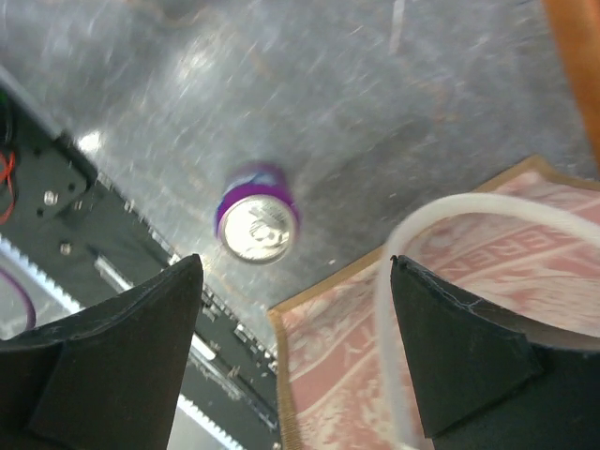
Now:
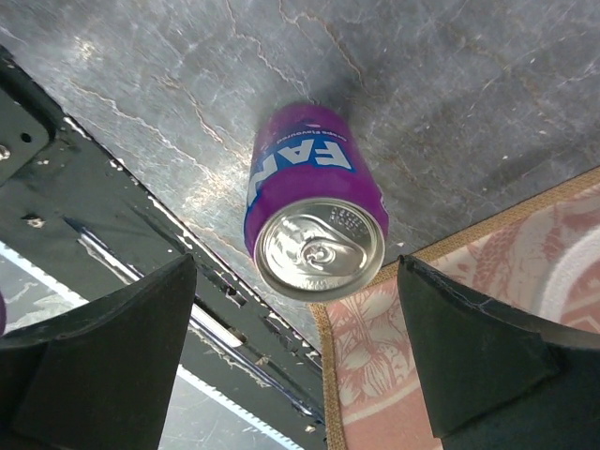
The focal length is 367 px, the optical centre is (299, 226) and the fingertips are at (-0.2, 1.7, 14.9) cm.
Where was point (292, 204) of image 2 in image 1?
[243, 199]
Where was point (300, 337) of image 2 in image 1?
[262, 347]
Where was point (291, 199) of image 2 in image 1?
[242, 196]
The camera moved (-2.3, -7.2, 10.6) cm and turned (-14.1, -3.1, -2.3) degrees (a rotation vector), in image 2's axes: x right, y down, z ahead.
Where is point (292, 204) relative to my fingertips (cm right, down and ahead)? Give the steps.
Match in image 1: (243, 199)
Lens distortion: small
Corrected for the turn = (243, 199) rotated by (14.1, 3.1, 2.3) degrees = (264, 103)
Shift in y = 103 - 204 = -101 px
Pixels from centre = 103 - 226 = -123 px
Depth = (focal length × move down - pixels from centre × move ahead) / shift = (367 × (-7.2) - (-123) × 10.6) / (-101) = (-2642.4 - (-1303.8)) / (-101) = -1338.6 / (-101) = 13.3 cm
Right of the camera = (x - centre x) × depth / focal length = (292 - 299) × 13.3 / 367 = -0.3 cm
Down from the camera = (y - centre y) × depth / focal length = (204 - 226) × 13.3 / 367 = -0.8 cm
Offset = (right, down, depth) - fingertips = (-0.3, -0.8, 13.3) - (-0.2, 1.7, 14.9) = (-0.1, -2.5, -1.6) cm
Between the fingers? no
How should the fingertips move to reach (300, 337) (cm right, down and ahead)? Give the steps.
Match in image 1: (262, 347)
Lens distortion: small
Corrected for the turn = (262, 347) rotated by (14.1, 3.1, 2.3) degrees = (281, 251)
Shift in y = 251 - 337 = -86 px
Pixels from centre = 251 - 226 = 25 px
Depth = (focal length × move down - pixels from centre × move ahead) / shift = (367 × (-7.2) - 25 × 10.6) / (-86) = (-2642.4 - 265) / (-86) = -2907.4 / (-86) = 33.8 cm
Right of the camera = (x - centre x) × depth / focal length = (300 - 299) × 33.8 / 367 = 0.1 cm
Down from the camera = (y - centre y) × depth / focal length = (337 - 226) × 33.8 / 367 = 10.2 cm
Offset = (right, down, depth) - fingertips = (0.1, 10.2, 33.8) - (-0.2, 1.7, 14.9) = (0.3, 8.5, 18.9) cm
Between the fingers? no
